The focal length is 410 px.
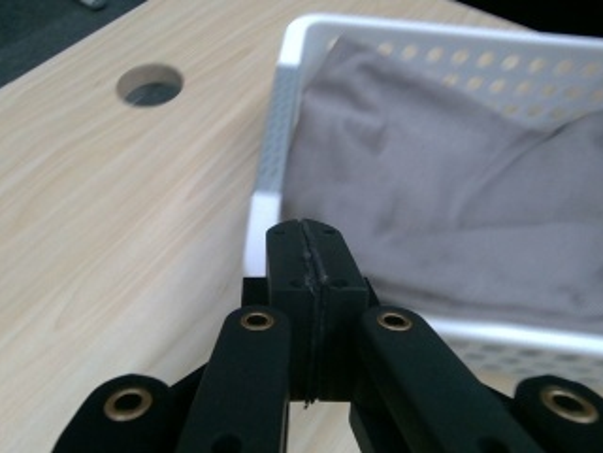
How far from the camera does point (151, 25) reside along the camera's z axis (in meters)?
0.337

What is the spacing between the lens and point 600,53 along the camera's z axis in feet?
0.783

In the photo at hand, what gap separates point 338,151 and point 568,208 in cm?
13.8

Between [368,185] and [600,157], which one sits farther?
[600,157]

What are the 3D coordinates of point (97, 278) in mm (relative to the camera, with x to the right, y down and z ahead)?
(-112, 28, 215)

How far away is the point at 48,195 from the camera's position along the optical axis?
24.0 cm

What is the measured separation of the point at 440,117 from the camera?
25.5 cm

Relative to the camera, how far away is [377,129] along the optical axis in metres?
0.235

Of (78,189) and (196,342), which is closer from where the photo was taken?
(196,342)

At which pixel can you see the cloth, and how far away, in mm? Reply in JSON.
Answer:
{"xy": [475, 199], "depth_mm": 245}

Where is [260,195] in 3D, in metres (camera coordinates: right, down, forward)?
(-0.017, -0.012, 0.163)

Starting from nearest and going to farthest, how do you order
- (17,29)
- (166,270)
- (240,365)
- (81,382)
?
(240,365) < (81,382) < (166,270) < (17,29)

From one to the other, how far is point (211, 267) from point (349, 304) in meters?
0.158

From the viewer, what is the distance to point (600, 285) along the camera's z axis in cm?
22.5

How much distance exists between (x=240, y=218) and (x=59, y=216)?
0.357 ft

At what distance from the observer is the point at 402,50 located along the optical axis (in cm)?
23.8

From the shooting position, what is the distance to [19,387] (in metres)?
0.182

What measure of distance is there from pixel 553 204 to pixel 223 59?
0.248 m
